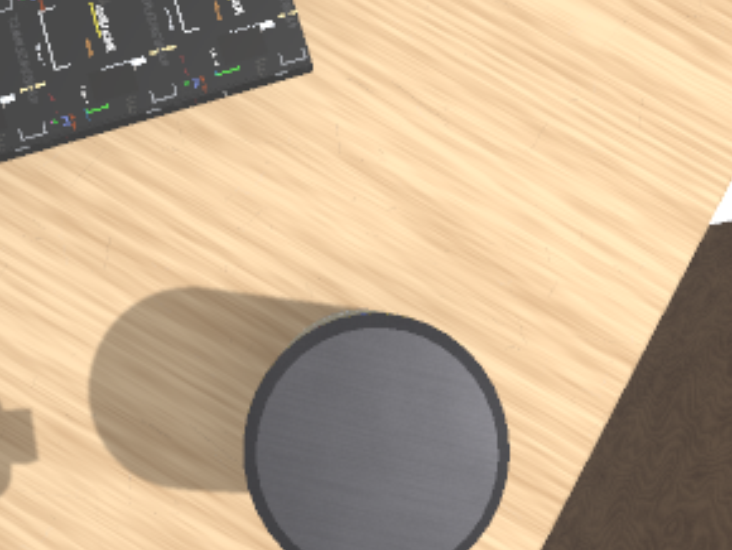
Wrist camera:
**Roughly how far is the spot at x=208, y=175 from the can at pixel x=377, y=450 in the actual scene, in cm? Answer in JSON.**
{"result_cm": 15.6}

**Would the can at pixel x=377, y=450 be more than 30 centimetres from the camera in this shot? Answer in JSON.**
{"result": false}

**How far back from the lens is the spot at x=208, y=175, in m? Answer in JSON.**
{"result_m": 0.352}

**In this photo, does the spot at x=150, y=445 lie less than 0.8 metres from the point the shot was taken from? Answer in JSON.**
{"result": true}

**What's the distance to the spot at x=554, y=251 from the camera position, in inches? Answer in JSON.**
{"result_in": 14.1}

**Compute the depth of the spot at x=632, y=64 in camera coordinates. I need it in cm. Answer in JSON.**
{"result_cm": 36.2}

